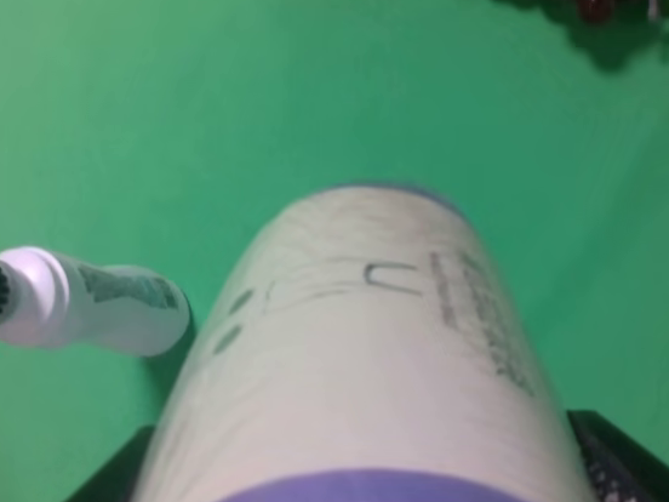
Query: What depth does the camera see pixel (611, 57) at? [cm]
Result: 38.6 cm.
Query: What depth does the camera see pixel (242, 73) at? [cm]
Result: 41.6 cm.
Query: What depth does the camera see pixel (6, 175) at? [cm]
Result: 42.8 cm.
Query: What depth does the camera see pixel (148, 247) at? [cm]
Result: 41.6 cm.
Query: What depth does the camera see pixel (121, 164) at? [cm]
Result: 41.9 cm.
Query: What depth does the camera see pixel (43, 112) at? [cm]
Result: 42.8 cm.
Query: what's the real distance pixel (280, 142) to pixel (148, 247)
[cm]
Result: 9.5 cm.
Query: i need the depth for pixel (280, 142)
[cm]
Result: 41.0 cm.
